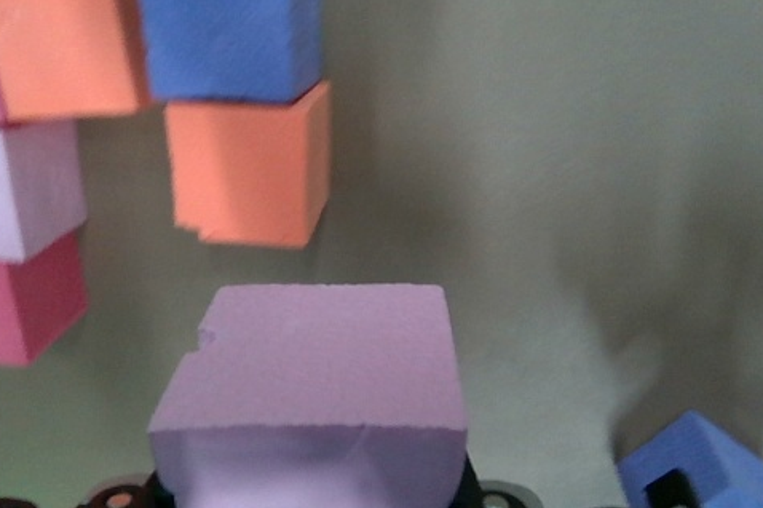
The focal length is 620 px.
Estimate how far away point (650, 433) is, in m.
0.357
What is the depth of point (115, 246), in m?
0.351
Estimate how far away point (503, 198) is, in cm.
31.4
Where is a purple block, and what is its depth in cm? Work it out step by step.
Position in the image: (307, 435)
Endpoints: (154, 447), (465, 447)
Span in the image = 465 - 154 = 311 px
Actual span ≈ 5.8 cm
Distance = focal length · actual span / span in the image = 620 · 5.8 / 311 = 11.6 cm
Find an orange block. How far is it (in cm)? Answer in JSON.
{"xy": [59, 15], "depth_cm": 24.8}
